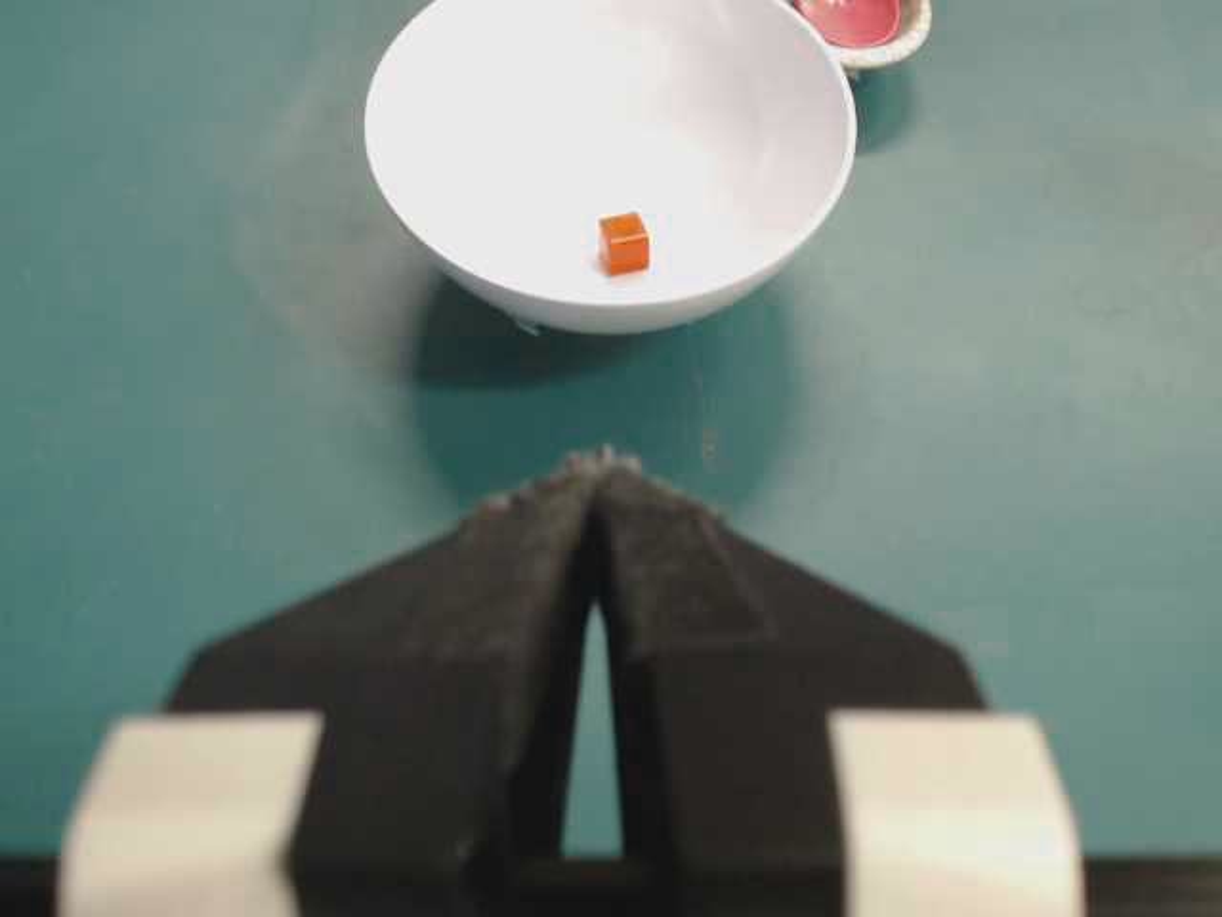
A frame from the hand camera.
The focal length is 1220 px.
### Find the distance between the red block near x=623, y=241 and the bowl near x=514, y=113. I need it in millimeters. Answer in a sentence.
That's roughly 56 millimetres.

### What's the minimum gripper opening that fits around the red block near x=623, y=241 (millimeters)? Answer in a sentence.
I'd put it at 13 millimetres.

